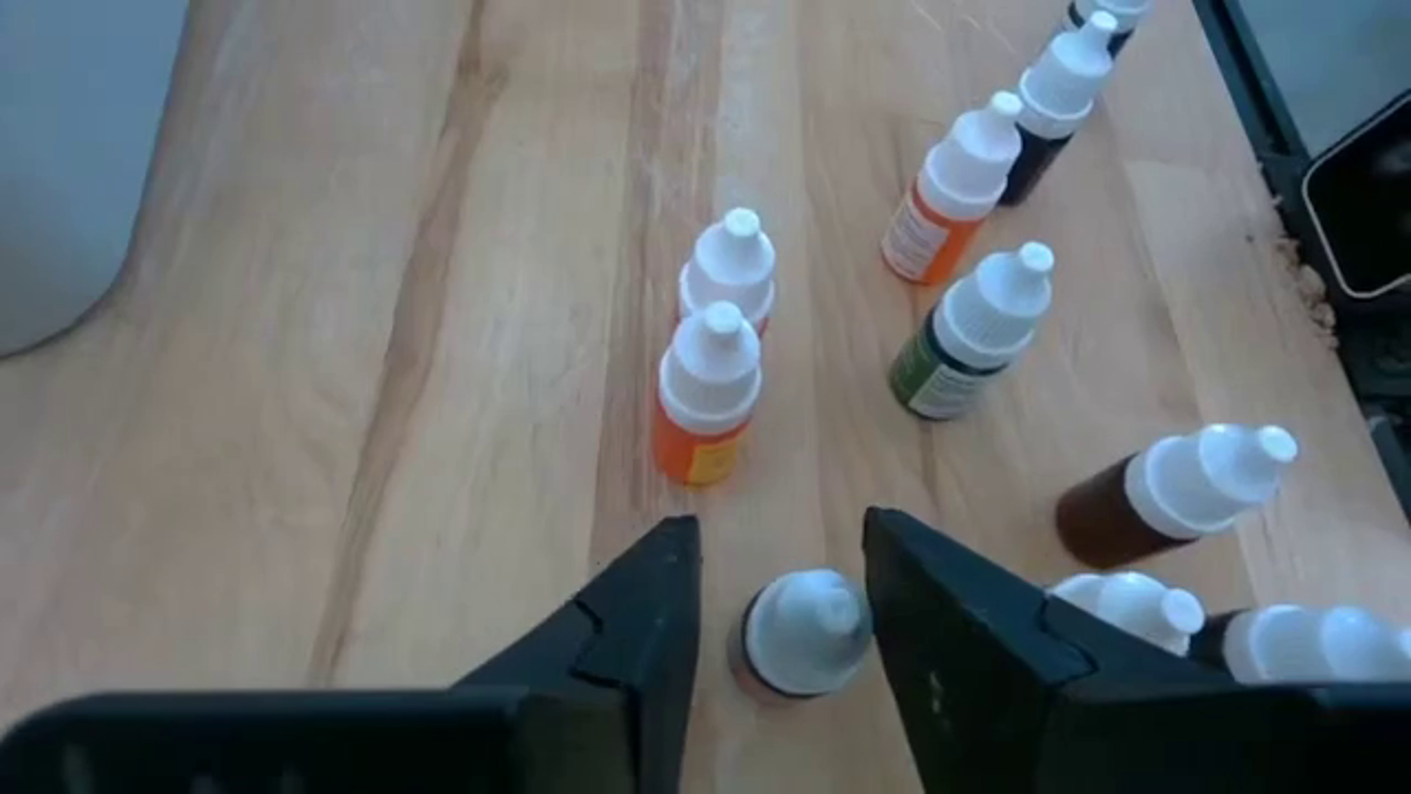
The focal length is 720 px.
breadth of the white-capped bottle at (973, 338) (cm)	1.8
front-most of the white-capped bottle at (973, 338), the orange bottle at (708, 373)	orange bottle
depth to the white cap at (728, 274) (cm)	12.3
